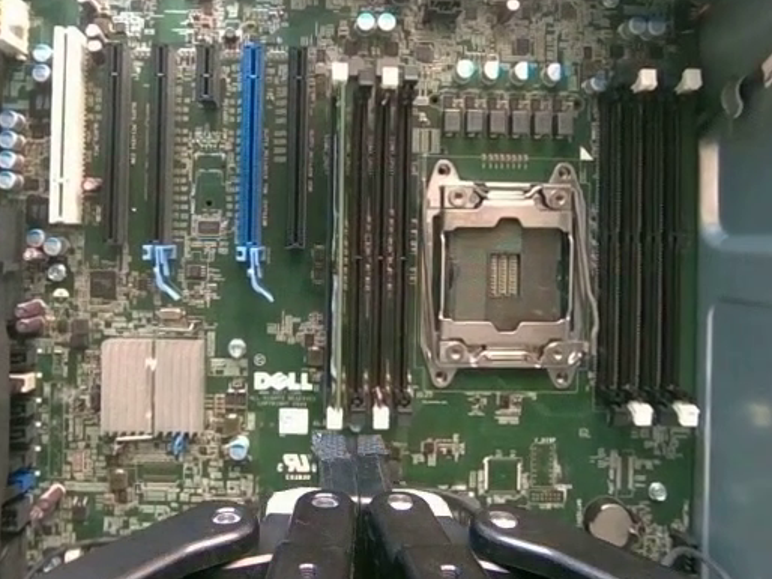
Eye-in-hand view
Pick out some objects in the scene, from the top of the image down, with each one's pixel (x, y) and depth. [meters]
- white expansion slot: [68, 97]; 0.259 m
- black memory slot: [117, 103]; 0.263 m
- black memory slot: [298, 106]; 0.268 m
- black memory slot: [654, 107]; 0.272 m
- black memory slot: [161, 116]; 0.263 m
- black memory slot: [609, 121]; 0.273 m
- black memory slot: [675, 134]; 0.274 m
- black memory slot: [627, 139]; 0.272 m
- black memory slot: [358, 155]; 0.272 m
- black memory slot: [640, 167]; 0.275 m
- black memory slot: [382, 170]; 0.271 m
- black memory slot: [334, 220]; 0.268 m
- blue expansion slot: [250, 251]; 0.262 m

